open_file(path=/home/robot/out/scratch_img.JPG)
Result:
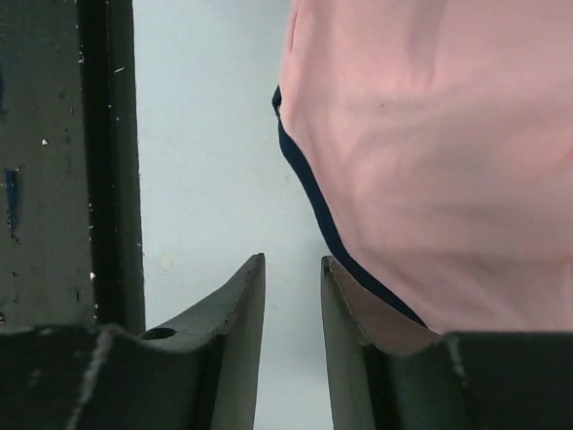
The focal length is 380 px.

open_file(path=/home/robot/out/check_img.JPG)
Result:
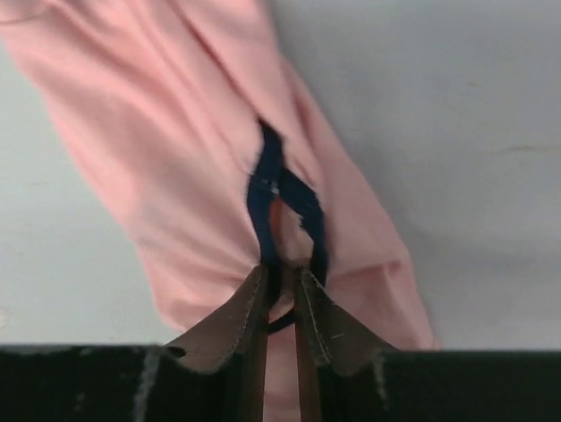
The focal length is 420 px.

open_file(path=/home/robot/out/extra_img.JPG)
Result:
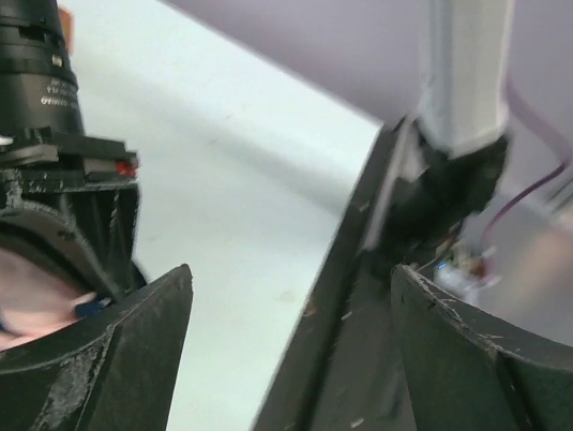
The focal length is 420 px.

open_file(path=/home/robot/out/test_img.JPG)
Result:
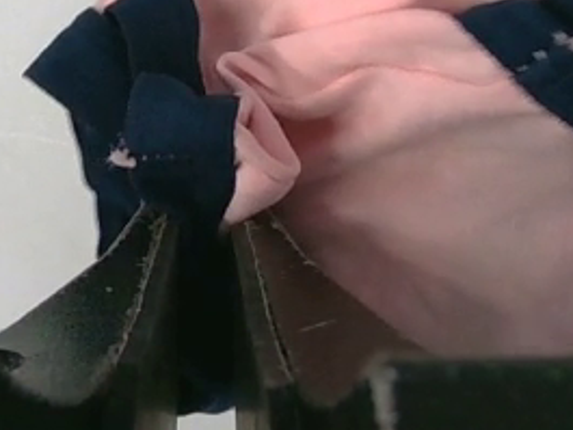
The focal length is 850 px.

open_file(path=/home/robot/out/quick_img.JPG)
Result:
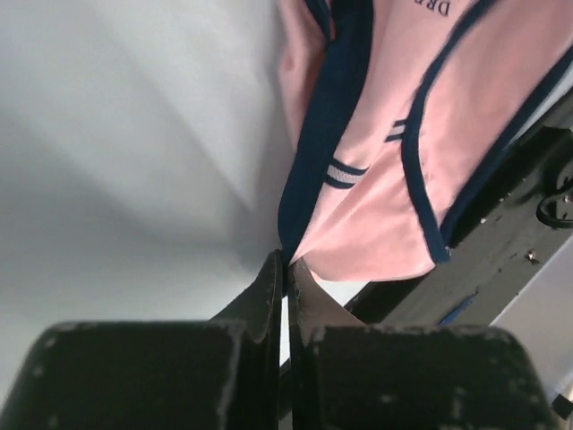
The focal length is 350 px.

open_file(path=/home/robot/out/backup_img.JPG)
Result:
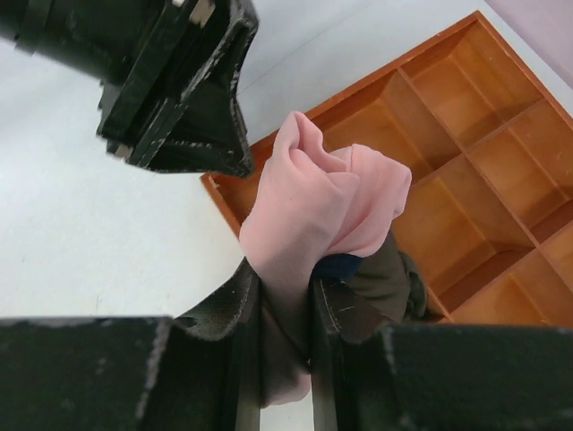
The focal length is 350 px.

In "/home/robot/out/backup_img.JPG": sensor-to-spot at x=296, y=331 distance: 11.4cm
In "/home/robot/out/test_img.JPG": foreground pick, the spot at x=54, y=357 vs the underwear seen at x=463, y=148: The spot at x=54, y=357
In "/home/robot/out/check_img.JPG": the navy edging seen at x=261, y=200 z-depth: 13.5cm
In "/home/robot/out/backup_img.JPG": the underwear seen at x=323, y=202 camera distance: 11.1cm
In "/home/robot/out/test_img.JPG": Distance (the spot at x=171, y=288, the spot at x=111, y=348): 3.7cm
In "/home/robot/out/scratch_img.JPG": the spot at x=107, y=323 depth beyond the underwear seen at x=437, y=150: 7.4cm
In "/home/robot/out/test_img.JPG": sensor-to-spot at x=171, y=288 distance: 11.7cm
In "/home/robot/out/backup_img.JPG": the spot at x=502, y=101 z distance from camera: 31.1cm
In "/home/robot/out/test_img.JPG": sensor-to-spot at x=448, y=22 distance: 11.0cm
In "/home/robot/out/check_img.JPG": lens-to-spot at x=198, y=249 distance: 14.5cm
